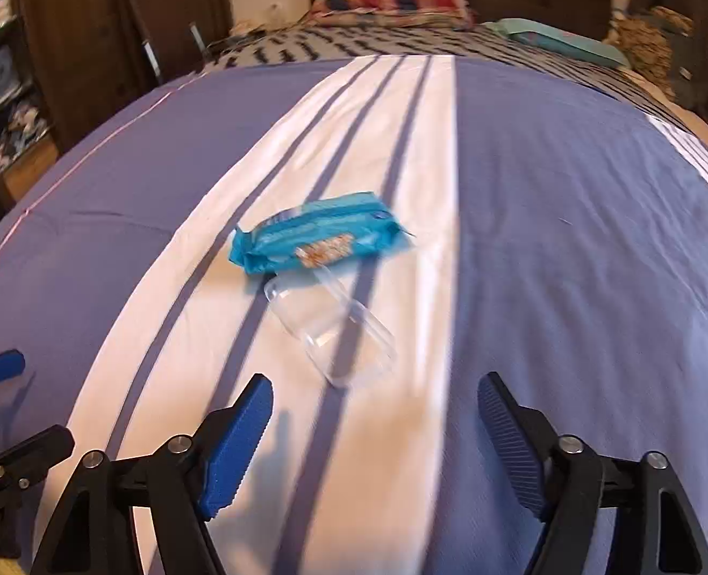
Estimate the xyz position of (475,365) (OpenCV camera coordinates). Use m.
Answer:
(0.053, 0.034, 0.137)

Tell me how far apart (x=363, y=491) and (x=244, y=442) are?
0.166 ft

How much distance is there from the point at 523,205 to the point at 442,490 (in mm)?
191

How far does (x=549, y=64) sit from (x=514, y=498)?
3.239ft

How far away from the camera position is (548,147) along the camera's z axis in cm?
26.9

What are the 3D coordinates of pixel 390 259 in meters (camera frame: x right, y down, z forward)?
(0.020, -0.015, 0.182)

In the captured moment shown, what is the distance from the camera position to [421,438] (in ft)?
0.39

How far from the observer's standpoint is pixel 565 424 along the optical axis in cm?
11.1

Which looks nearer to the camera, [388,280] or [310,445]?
[310,445]

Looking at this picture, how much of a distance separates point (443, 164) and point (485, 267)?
4.49 inches

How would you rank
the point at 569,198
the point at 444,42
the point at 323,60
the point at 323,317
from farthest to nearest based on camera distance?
the point at 444,42 → the point at 323,60 → the point at 569,198 → the point at 323,317

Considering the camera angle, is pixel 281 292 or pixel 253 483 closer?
pixel 253 483

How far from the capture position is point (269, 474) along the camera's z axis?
11.4 cm

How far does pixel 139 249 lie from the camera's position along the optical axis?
0.22 metres

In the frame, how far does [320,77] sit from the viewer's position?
464 millimetres

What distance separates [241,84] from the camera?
0.50 metres

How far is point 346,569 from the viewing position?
8.6 cm

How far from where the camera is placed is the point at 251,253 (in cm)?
16.7

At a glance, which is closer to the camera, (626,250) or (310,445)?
(310,445)

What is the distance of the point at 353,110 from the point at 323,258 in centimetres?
26.0

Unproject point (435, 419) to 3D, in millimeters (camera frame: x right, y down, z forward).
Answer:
(33, 53, 123)

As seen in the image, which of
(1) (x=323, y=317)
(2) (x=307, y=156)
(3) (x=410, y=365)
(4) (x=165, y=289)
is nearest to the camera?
(3) (x=410, y=365)

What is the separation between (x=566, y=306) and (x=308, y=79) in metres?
0.51
